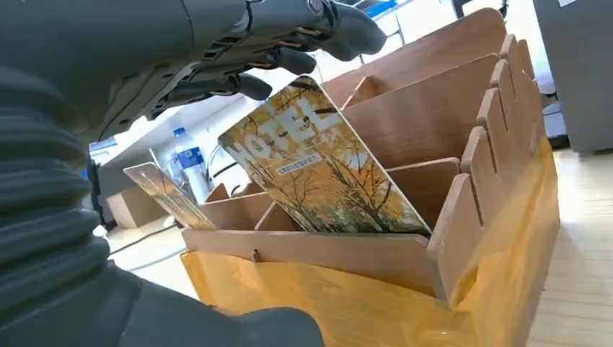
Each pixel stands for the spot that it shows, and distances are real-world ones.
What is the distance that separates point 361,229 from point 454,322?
0.039 meters

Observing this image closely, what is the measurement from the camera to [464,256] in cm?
9.2

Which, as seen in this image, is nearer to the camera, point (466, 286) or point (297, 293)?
point (466, 286)

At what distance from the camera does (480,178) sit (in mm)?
102

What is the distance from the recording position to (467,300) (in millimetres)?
89

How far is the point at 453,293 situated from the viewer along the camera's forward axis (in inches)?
3.43

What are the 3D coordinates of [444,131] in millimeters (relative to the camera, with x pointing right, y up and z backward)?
(78, 24, -175)

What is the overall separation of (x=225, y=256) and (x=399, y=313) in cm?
11.7

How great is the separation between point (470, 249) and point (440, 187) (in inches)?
0.98

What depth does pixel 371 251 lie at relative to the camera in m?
0.102

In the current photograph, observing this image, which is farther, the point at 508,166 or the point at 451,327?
the point at 508,166

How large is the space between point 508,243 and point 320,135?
8.6cm

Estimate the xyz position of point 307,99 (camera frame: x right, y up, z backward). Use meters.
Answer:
(0.000, 0.019, -0.081)

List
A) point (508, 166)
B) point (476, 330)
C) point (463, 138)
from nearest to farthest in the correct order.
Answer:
point (476, 330), point (508, 166), point (463, 138)

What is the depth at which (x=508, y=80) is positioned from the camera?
13.5 cm

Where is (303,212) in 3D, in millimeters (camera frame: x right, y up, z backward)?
(-1, -15, -120)

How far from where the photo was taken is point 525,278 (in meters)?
0.124

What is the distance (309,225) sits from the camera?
0.408 feet

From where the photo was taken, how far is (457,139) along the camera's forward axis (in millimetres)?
173

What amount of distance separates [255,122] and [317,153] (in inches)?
0.85

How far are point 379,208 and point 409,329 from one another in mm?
42

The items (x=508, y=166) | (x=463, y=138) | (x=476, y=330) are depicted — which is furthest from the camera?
(x=463, y=138)

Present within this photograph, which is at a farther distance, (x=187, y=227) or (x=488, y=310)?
(x=187, y=227)
